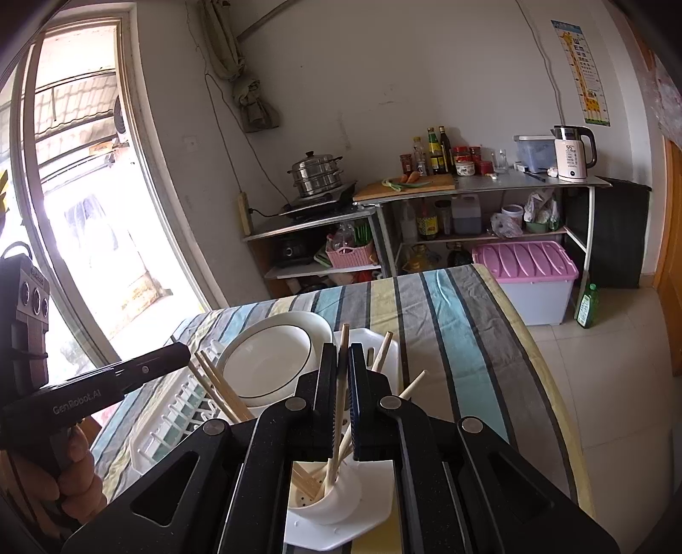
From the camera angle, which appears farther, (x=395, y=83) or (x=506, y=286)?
(x=395, y=83)

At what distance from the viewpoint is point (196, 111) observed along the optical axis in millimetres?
984

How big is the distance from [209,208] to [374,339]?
113.6 centimetres

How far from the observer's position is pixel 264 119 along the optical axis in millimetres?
1329

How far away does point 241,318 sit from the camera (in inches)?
21.13

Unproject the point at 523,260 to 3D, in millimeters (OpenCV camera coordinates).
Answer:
(892, -125, 1037)

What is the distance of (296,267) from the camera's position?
1431 millimetres

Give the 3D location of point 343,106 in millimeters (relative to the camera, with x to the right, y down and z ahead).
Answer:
(27, -1024, 1247)

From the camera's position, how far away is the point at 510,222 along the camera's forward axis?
43.83 inches

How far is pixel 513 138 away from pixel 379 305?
131.3cm

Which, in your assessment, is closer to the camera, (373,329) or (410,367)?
(410,367)

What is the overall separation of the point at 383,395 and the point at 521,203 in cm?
155.9

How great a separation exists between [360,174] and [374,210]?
49.9 cm

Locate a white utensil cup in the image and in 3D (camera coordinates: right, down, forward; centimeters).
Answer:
[328,500], at (-0.8, 15.2, 14.0)

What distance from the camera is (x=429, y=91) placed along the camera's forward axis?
1.050 meters

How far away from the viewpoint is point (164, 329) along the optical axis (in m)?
2.318

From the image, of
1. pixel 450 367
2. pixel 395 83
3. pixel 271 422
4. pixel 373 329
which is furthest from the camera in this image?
pixel 395 83

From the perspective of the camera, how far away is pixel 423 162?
1.245 meters
